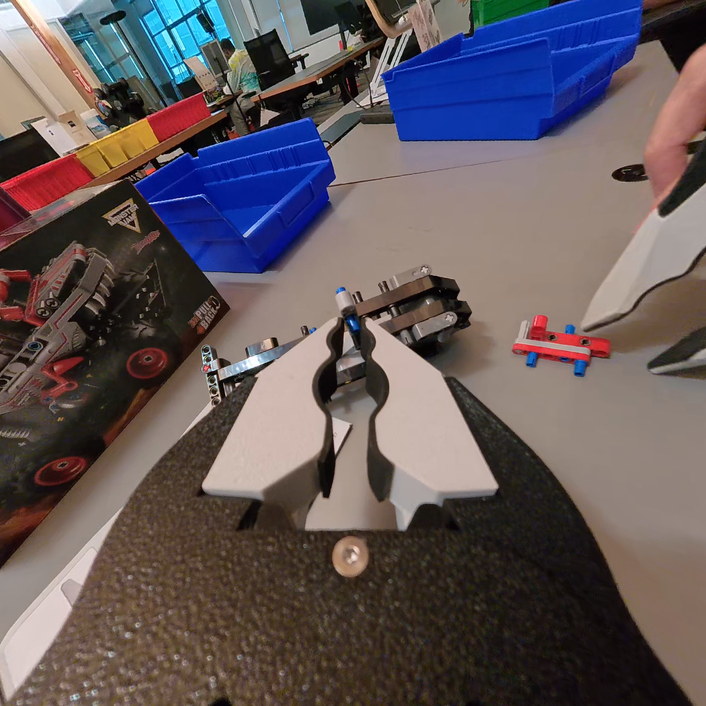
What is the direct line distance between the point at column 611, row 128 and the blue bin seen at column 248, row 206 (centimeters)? 53.6 cm
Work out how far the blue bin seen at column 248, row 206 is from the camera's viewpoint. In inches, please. 21.4 in
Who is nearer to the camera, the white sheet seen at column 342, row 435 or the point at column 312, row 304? The white sheet seen at column 342, row 435
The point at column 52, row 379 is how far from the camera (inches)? 8.3 in
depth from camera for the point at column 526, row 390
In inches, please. 6.9 in
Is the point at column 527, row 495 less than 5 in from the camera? Yes
